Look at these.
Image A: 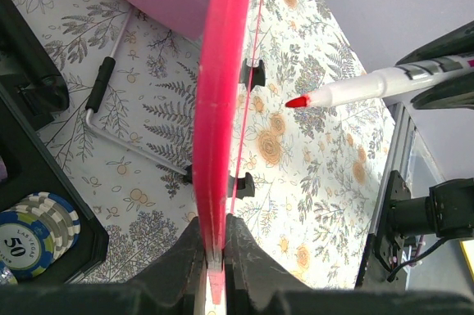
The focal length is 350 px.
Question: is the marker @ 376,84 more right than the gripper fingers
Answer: Yes.

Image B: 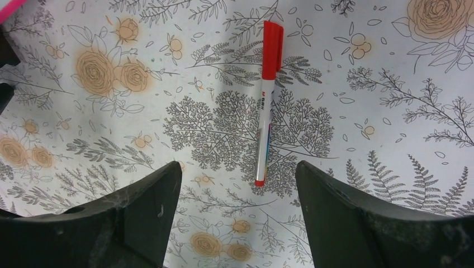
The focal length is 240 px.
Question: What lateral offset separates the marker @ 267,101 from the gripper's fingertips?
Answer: Right 2.4cm.

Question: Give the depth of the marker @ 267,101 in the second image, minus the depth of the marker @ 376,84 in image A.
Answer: 7.4cm.

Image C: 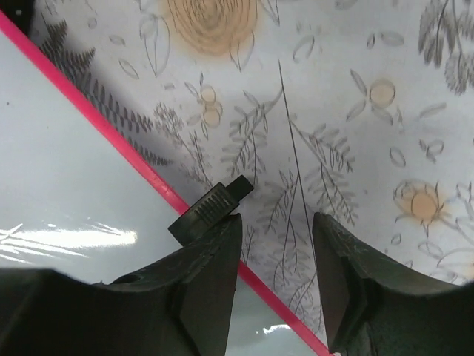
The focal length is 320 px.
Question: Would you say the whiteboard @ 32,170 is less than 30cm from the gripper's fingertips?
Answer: Yes.

